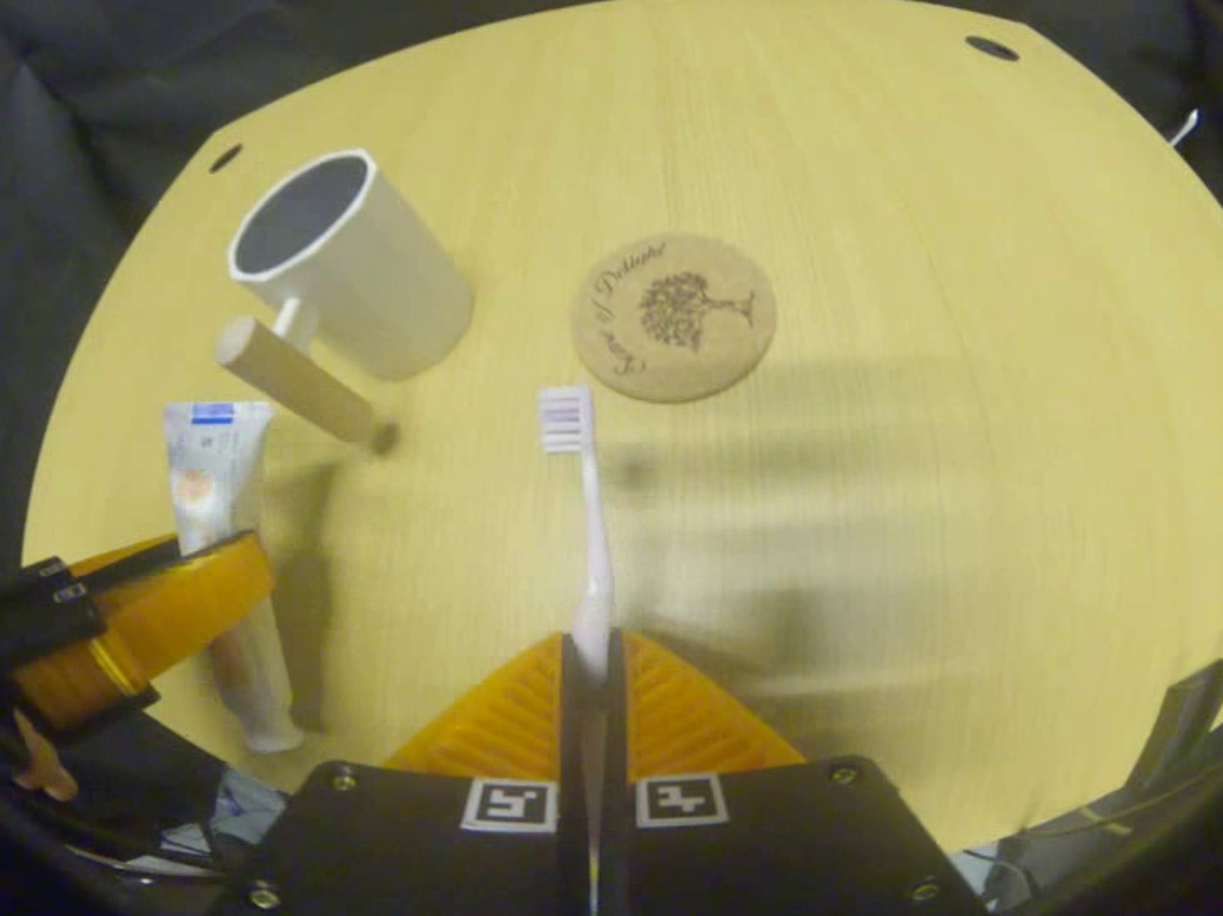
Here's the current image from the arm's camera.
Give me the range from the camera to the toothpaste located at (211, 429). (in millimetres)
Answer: 160 millimetres.
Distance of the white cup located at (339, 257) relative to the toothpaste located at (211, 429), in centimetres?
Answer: 8.6 centimetres.
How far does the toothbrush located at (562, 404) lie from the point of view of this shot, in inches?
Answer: 6.4 inches.
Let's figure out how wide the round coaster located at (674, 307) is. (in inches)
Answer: 3.6 inches.
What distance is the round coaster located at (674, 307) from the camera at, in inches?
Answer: 9.3 inches.
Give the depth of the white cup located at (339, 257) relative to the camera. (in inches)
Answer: 6.8 inches.
